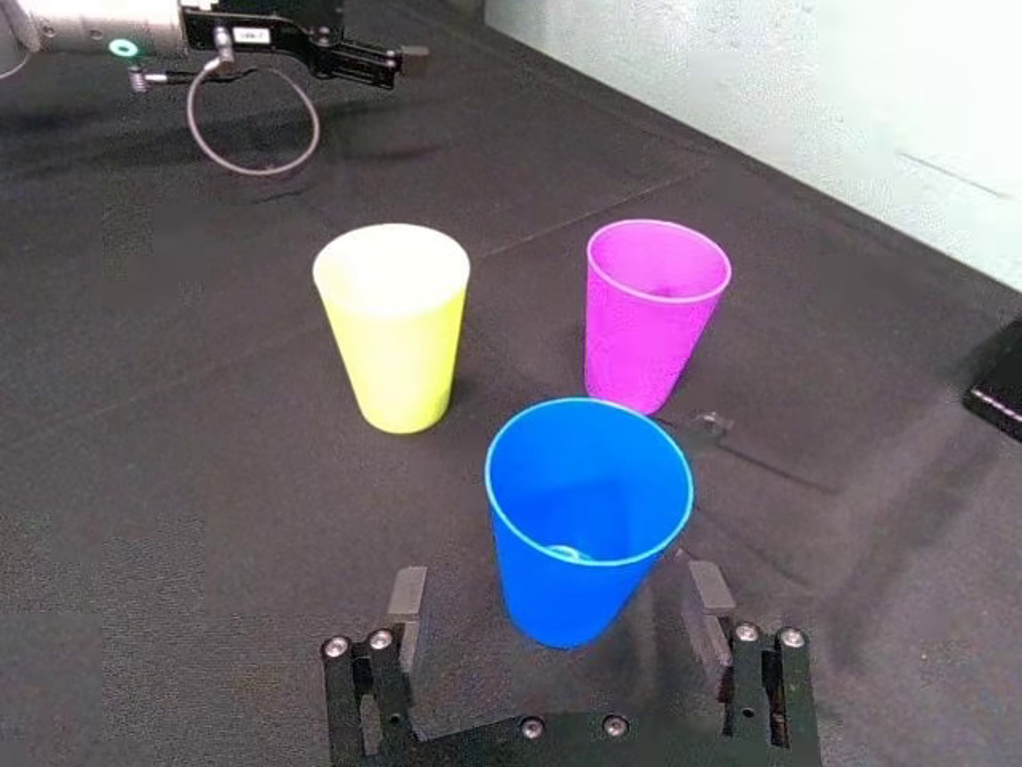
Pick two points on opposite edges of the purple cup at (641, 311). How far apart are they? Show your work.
Physical size ≈ 5.5 cm
Endpoints: (585, 293), (702, 332)
Apparent size = √((702 - 585)² + (332 - 293)²) = 123 px
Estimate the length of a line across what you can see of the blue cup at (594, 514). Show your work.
Physical size ≈ 7.9 cm
Endpoints: (576, 398), (611, 622)
Apparent size = √((611 - 576)² + (622 - 398)²) = 227 px
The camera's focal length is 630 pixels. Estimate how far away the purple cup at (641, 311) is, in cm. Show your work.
Depth = focal length × physical size / apparent size = 630 × 5.5 / 123 = 28.2 cm
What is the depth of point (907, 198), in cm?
70.1
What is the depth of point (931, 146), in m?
0.661
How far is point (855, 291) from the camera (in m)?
0.415
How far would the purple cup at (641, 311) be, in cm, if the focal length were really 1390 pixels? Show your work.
Depth = focal length × physical size / apparent size = 1390 × 5.5 / 123 = 62.2 cm
